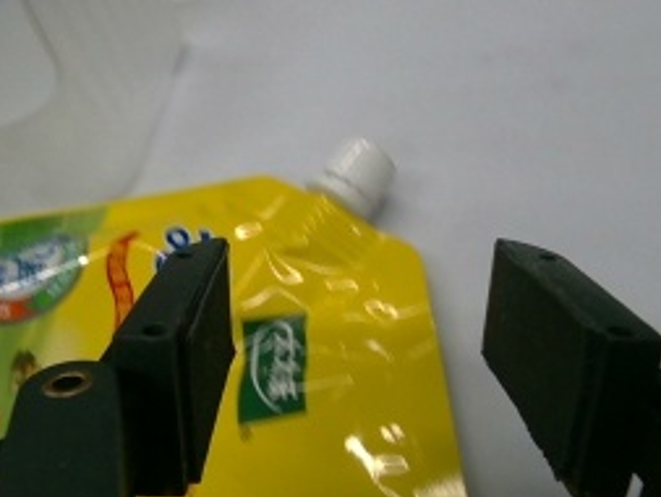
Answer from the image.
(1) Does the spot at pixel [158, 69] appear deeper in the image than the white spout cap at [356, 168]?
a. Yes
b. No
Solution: a. Yes
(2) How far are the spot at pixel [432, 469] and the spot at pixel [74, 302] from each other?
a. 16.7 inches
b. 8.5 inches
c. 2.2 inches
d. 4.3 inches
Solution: d. 4.3 inches
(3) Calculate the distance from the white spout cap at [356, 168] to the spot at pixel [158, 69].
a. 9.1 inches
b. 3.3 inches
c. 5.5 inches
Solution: c. 5.5 inches
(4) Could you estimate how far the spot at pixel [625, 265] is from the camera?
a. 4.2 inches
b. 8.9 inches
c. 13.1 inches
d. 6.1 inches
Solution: d. 6.1 inches
